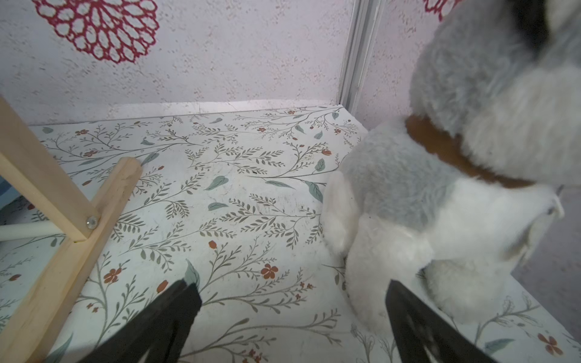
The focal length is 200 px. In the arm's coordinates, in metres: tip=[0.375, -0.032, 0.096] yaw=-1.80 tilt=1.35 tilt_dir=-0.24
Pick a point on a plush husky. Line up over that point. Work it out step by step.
Plush husky: pixel (438, 193)
Going straight down, the gripper lands at: (286, 349)
Offset right in the image ≈ 0.082 m
Offset up in the image ≈ 0.041 m
Image right, in the arm's axes = (cos(yaw), sin(yaw)) = (cos(-1.80), sin(-1.80)) = (-0.227, -0.974)
Image up, in the arm's axes = (-sin(yaw), cos(yaw)) = (0.974, -0.227)
Move = offset right × image right + offset up × image up = 0.082 × (-0.227, -0.974) + 0.041 × (0.974, -0.227) = (0.021, -0.089) m
New position = tip + move = (0.375, -0.032) + (0.021, -0.089) = (0.396, -0.121) m
Length of the move = √(0.021² + (-0.089)²) = 0.091 m
Already lined up (within 0.02 m)? 0.091 ≥ 0.02, so no
